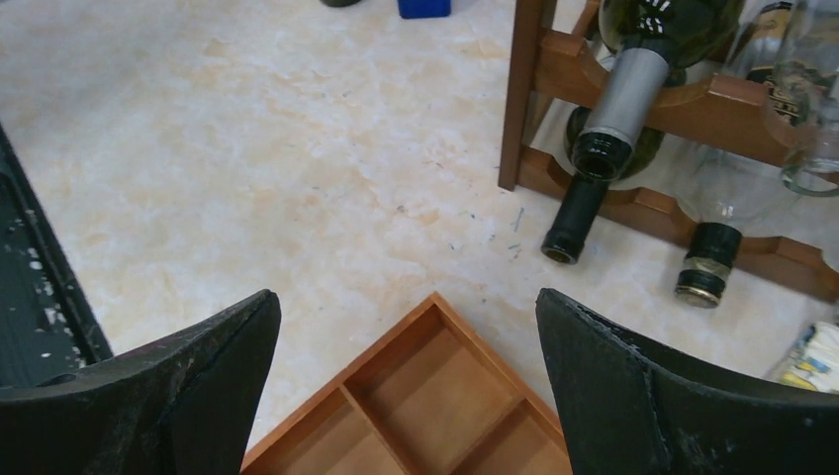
To put the bottle at x=729, y=192 dead centre, is aiming the camera a bit more to the left the correct fix?
no
For someone facing the lens head-on, which arm, left or right, would have to reach across their body to touch the bottle at x=729, y=192?
right
